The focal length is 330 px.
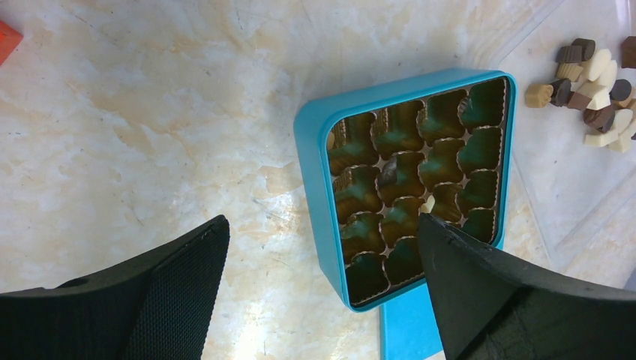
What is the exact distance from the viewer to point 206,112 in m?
0.24

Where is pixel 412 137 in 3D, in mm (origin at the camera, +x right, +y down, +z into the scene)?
(76, -36, 275)

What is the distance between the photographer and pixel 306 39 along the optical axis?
0.25 m

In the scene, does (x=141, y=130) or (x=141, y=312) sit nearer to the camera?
(x=141, y=312)

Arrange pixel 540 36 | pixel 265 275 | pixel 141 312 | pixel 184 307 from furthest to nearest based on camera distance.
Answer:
pixel 540 36, pixel 265 275, pixel 184 307, pixel 141 312

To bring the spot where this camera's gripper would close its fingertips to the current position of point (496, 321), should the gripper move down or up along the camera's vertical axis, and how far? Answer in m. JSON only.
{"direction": "down", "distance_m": 0.017}

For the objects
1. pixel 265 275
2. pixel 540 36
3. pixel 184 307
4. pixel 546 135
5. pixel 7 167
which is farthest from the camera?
pixel 546 135

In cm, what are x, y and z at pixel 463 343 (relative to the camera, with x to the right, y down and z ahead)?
(4.4, 5.1, 10.1)

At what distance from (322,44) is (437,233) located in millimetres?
188

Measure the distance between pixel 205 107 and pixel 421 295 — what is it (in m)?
0.32

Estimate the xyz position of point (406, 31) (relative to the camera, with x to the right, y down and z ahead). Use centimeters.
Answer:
(7.1, -12.8, 27.8)

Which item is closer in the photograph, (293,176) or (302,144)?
(302,144)

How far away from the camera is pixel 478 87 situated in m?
0.27

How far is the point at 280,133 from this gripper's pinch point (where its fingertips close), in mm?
134

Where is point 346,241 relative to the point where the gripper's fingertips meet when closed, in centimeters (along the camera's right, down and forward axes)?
(2.1, 3.5, 13.6)

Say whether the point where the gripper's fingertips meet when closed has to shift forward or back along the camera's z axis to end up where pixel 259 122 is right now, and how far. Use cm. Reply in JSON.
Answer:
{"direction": "forward", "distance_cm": 10.6}

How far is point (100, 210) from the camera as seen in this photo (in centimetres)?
23.3

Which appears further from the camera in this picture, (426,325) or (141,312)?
(426,325)

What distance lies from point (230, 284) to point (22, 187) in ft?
0.55

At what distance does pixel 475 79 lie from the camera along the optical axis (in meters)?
0.26

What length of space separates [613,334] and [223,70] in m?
0.24

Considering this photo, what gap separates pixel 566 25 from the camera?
13.73 inches

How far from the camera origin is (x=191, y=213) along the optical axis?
259 millimetres

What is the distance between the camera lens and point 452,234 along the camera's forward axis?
11.6 cm

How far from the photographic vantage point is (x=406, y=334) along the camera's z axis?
41.0 centimetres

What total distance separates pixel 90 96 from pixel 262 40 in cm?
12.0

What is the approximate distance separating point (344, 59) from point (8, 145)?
0.24m
